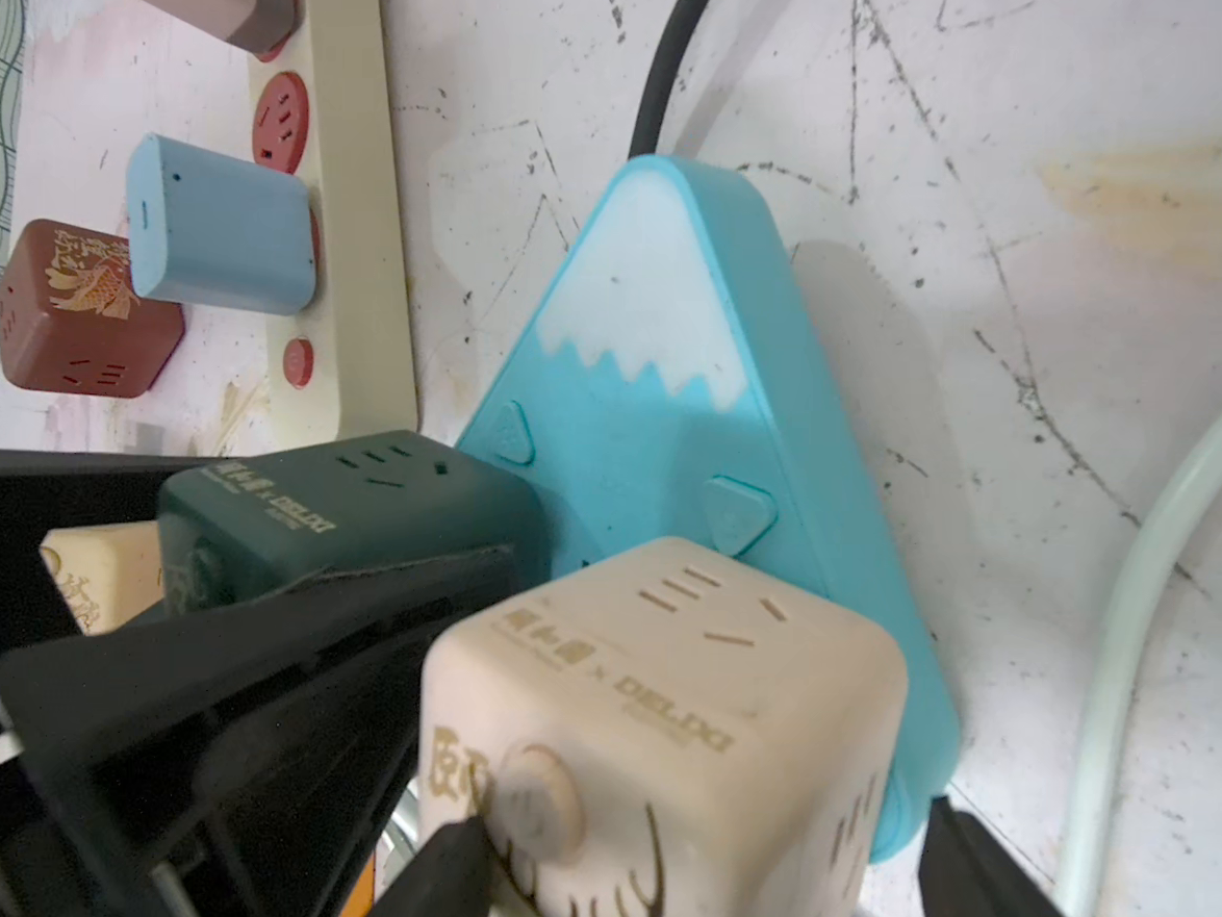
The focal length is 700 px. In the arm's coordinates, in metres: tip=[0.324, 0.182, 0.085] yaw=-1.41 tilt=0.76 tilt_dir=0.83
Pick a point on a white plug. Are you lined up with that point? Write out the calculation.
White plug: pixel (663, 714)
Spot straight below the gripper: (702, 856)
Error right in the image ~ 0.001 m
Error up in the image ~ 0.021 m
Image right, in the arm's axes = (cos(yaw), sin(yaw)) = (cos(-1.41), sin(-1.41)) = (0.160, -0.987)
Image up, in the arm's axes = (-sin(yaw), cos(yaw)) = (0.987, 0.160)
Move = error right * image right + error up * image up = 0.001 * (0.160, -0.987) + 0.021 * (0.987, 0.160) = (0.021, 0.002) m
Goal = tip + move = (0.324, 0.182) + (0.021, 0.002) = (0.345, 0.184) m
Length of the move = sqrt(0.021**2 + 0.002**2) = 0.021 m
Lined up (within 0.02 m)? 0.021 >= 0.02, so no
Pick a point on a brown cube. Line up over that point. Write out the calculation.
Brown cube: pixel (87, 341)
Spot straight below the gripper: (702, 856)
Error right in the image ~ -0.362 m
Error up in the image ~ 0.124 m
Image right, in the arm's axes = (cos(yaw), sin(yaw)) = (cos(-1.41), sin(-1.41)) = (0.160, -0.987)
Image up, in the arm's axes = (-sin(yaw), cos(yaw)) = (0.987, 0.160)
Move = error right * image right + error up * image up = -0.362 * (0.160, -0.987) + 0.124 * (0.987, 0.160) = (0.064, 0.377) m
Goal = tip + move = (0.324, 0.182) + (0.064, 0.377) = (0.388, 0.559) m
Length of the move = sqrt(0.064**2 + 0.377**2) = 0.382 m
Already lined up (within 0.02 m)? 0.382 >= 0.02, so no
